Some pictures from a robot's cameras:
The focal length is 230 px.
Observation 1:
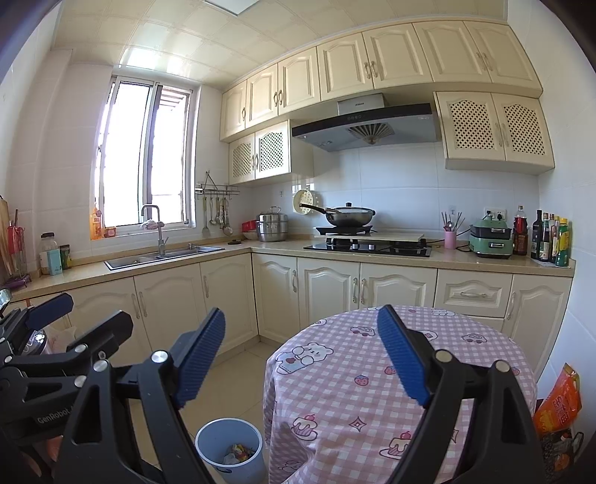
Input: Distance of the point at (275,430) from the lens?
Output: 0.30 meters
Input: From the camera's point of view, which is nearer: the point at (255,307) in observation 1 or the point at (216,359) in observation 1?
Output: the point at (216,359) in observation 1
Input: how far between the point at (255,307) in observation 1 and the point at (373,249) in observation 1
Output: 0.97 meters
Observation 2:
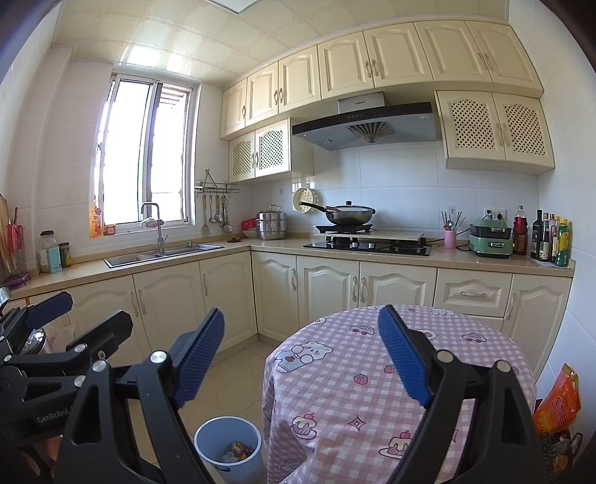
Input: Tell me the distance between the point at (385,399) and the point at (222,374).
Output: 1.29 meters
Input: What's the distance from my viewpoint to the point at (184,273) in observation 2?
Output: 1.18 meters
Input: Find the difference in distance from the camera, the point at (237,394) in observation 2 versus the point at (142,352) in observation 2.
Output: 0.16 meters
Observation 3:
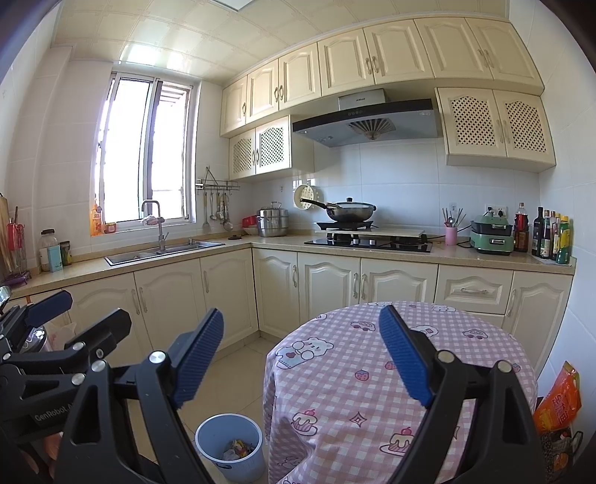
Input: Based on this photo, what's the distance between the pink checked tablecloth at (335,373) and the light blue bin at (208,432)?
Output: 0.67 meters
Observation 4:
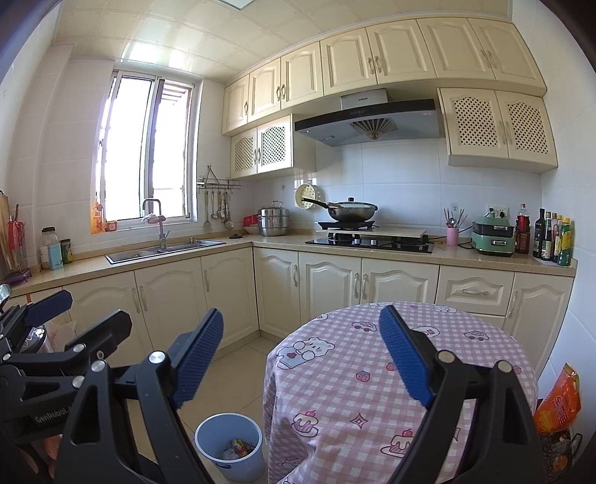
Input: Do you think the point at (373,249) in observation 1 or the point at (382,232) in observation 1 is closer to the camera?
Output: the point at (373,249) in observation 1
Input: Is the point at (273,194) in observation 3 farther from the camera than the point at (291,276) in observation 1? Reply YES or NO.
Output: YES
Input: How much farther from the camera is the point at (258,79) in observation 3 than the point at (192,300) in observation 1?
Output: 0.31 meters
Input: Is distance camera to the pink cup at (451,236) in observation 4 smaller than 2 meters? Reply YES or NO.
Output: YES
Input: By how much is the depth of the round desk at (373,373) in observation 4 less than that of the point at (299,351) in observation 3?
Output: 0.09 meters
